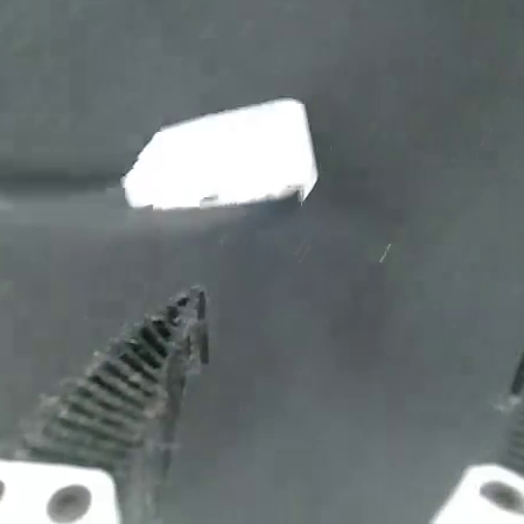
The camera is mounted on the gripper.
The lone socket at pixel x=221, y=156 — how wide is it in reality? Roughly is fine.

Somewhere near 3cm.

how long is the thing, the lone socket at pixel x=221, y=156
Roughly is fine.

Approximately 6cm.

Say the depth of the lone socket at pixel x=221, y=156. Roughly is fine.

The lone socket at pixel x=221, y=156 sits about 18cm away.

